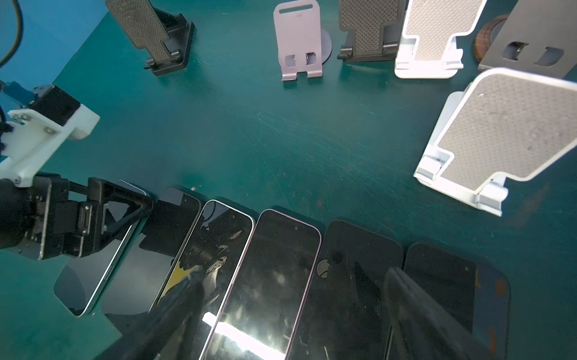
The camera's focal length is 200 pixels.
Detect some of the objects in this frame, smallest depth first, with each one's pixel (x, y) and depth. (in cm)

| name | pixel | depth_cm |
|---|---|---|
| white phone stand | [514, 124] | 13.4 |
| black smartphone | [475, 294] | 16.2 |
| black smartphone | [344, 315] | 17.7 |
| black smartphone | [259, 316] | 19.3 |
| white phone stand | [427, 49] | 22.6 |
| black smartphone | [215, 247] | 22.8 |
| black smartphone | [140, 278] | 23.6 |
| black smartphone | [80, 284] | 25.5 |

